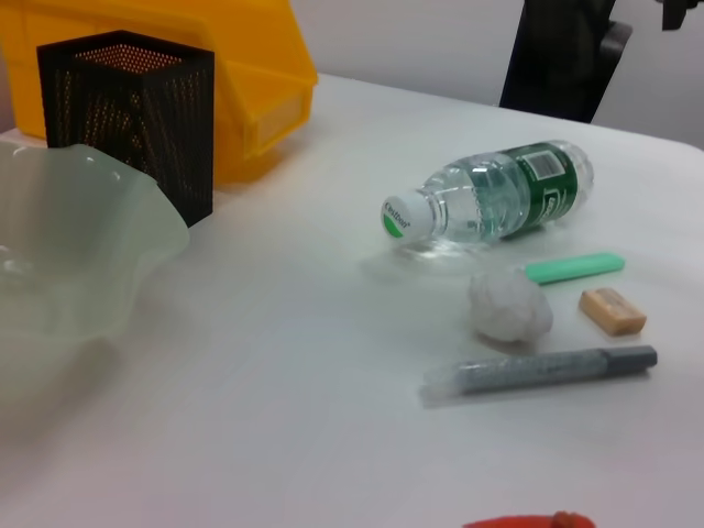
### From the camera's point of view, which is nearer: the surface at 306,67 or the surface at 696,454?
That's the surface at 696,454.

### Which lies at the greater depth: the surface at 661,201 or the surface at 109,33?
It's the surface at 661,201.

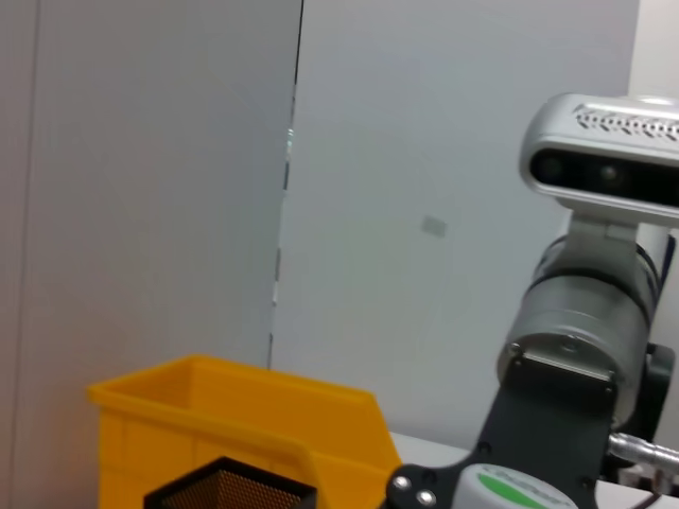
### From the camera's point of view, which is nearer: the surface at 101,345 or the surface at 224,85?
That's the surface at 101,345.

### Which lies at the greater depth: the surface at 198,123 or the surface at 328,421?
It's the surface at 198,123.

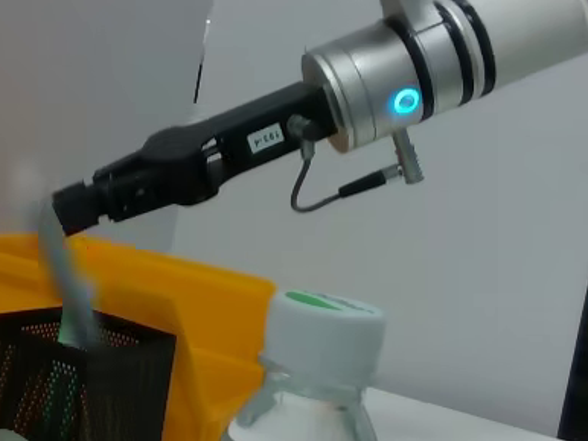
### From the camera's point of view, which is nearer: the surface at 316,304 or the surface at 201,326?
That's the surface at 316,304.

### Which lies at the greater depth: the surface at 296,8 or the surface at 578,374?
It's the surface at 578,374.

